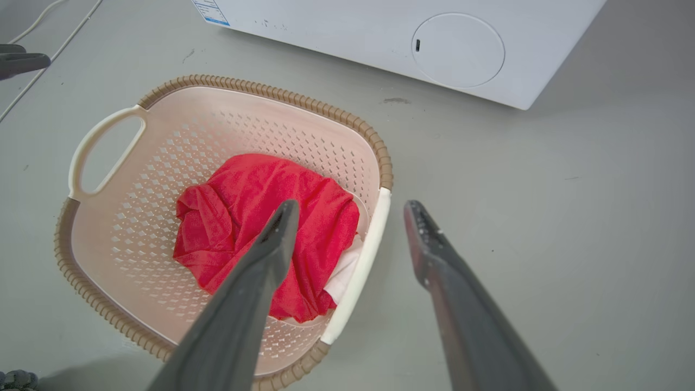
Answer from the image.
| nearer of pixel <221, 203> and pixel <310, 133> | Pixel <310, 133>. |
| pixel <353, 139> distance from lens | 271 mm. |
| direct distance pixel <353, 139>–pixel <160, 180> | 280 mm. |
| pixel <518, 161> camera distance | 384 mm. |
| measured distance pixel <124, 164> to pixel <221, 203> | 121 mm. |
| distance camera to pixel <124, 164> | 323 mm. |
